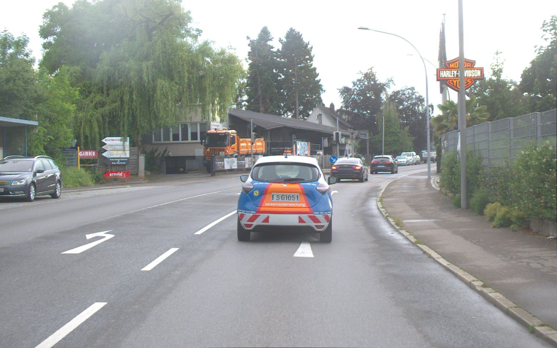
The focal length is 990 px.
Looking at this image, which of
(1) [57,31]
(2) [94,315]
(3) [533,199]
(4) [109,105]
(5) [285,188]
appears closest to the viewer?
(2) [94,315]

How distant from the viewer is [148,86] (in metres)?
68.4

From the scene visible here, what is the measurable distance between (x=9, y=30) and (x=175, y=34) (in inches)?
897

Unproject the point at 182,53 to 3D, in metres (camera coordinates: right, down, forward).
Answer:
(-6.49, -8.04, 68.69)

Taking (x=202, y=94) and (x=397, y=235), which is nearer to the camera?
(x=397, y=235)

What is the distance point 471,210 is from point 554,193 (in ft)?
26.6

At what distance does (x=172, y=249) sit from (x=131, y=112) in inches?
2105

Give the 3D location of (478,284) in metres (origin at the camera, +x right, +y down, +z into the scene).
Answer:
(2.37, 1.34, 11.69)

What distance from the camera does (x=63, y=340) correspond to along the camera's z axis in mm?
8138

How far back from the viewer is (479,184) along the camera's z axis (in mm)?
26115

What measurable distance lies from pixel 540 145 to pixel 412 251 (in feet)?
12.7

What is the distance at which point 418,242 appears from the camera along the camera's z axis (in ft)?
58.1

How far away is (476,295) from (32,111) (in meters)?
32.6

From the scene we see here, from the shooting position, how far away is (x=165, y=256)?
14.7 meters

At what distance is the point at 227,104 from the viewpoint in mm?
75853

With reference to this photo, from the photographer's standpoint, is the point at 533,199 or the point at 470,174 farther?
the point at 470,174

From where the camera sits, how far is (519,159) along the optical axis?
20587mm

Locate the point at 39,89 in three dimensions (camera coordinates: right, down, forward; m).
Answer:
(-9.69, -3.30, 40.62)

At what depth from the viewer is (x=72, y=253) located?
15250mm

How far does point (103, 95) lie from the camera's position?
6888cm

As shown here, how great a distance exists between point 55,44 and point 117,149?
13.2 metres

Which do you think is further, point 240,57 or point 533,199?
point 240,57

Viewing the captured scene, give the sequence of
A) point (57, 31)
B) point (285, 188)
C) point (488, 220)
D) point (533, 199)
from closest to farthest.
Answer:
point (285, 188) < point (533, 199) < point (488, 220) < point (57, 31)
